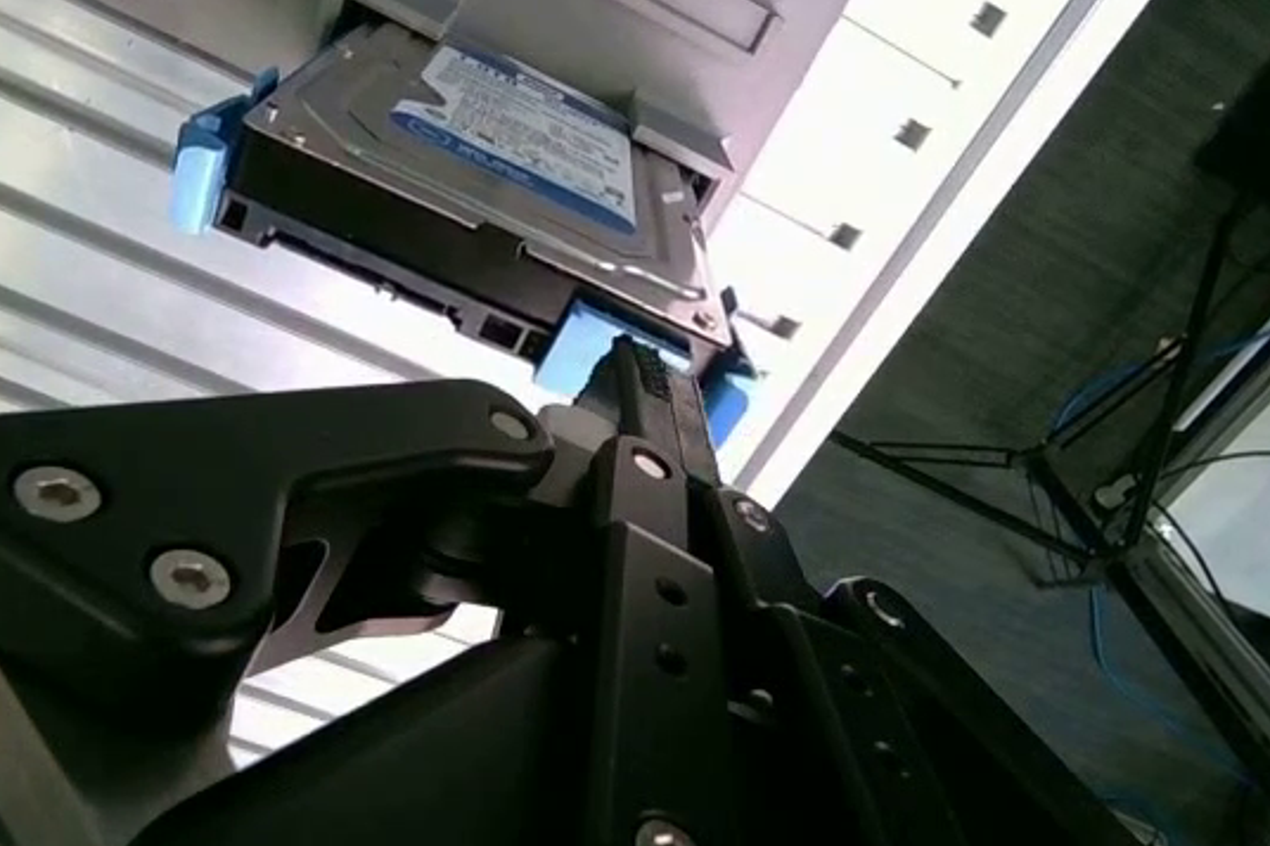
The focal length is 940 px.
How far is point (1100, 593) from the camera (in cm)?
147.6
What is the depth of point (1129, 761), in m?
1.685
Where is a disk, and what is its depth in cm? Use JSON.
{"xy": [505, 150], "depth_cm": 21.3}
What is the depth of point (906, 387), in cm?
126.9
